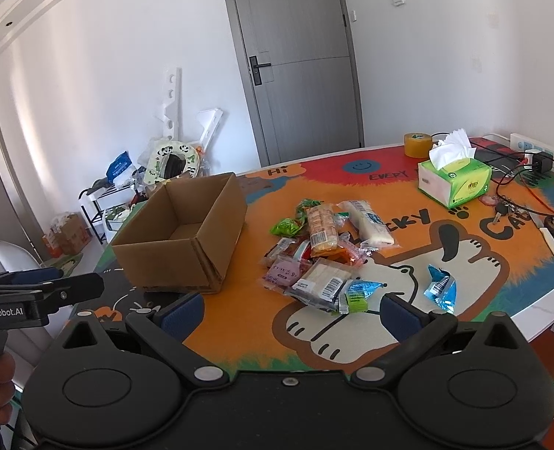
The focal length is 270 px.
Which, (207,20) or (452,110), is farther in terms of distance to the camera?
(207,20)

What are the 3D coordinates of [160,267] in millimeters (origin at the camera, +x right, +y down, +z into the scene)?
(-165, 59, 362)

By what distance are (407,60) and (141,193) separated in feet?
6.832

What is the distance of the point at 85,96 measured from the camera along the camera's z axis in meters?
1.718

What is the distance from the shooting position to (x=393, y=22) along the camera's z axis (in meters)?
1.108

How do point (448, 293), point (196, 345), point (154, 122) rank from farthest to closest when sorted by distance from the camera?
point (154, 122) → point (196, 345) → point (448, 293)

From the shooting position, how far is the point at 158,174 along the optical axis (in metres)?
1.830

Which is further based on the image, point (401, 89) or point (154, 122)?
point (154, 122)

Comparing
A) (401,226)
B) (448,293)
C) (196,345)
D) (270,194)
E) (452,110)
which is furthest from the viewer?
(452,110)

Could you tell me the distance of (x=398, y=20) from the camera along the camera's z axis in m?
1.044

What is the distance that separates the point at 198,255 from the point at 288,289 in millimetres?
124

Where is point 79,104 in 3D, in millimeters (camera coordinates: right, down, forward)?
(-1710, -1030, 1740)

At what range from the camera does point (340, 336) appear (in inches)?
11.34

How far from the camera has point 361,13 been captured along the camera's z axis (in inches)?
55.44

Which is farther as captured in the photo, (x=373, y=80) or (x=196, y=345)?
(x=373, y=80)

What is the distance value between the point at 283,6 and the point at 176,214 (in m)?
1.934

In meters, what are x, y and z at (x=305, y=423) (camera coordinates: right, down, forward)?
(0.005, 0.037, 0.042)

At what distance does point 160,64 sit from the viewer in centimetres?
171.3

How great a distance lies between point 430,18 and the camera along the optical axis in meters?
0.802

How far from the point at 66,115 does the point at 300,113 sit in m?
2.077

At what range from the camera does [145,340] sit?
0.069m

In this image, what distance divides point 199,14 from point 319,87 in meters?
1.117

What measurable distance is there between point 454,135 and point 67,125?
271.2cm
